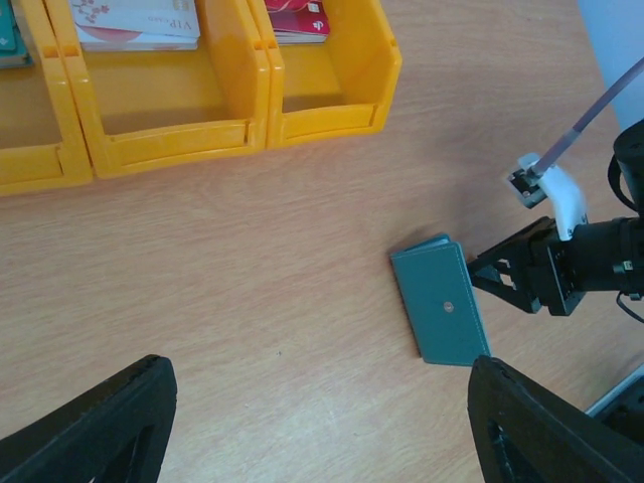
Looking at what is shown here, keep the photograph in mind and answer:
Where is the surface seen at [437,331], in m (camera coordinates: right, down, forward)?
(0.104, 0.082, 0.345)

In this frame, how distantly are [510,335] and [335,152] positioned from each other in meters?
0.277

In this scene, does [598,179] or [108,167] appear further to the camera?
[598,179]

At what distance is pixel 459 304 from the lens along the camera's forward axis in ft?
1.059

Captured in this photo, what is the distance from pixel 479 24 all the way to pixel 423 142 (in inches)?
8.46

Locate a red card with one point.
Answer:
(297, 13)

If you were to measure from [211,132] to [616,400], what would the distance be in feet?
1.845

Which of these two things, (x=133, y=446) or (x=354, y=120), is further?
(x=354, y=120)

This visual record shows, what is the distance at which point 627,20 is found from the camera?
0.603 m

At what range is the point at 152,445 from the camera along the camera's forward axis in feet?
0.273

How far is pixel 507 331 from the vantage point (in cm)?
43.0

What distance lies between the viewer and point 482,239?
0.437 meters

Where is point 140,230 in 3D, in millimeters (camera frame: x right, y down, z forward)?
(-129, -6, 284)

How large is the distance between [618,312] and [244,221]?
1.717 ft

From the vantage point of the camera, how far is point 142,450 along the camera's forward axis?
0.268 ft

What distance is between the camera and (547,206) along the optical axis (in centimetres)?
50.1

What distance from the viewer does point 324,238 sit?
0.349 meters

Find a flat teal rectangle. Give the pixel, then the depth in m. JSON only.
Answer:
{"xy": [443, 313], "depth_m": 0.336}

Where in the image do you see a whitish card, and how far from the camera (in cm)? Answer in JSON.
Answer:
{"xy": [136, 20], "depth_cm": 28.9}

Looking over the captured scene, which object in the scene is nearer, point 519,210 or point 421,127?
point 421,127
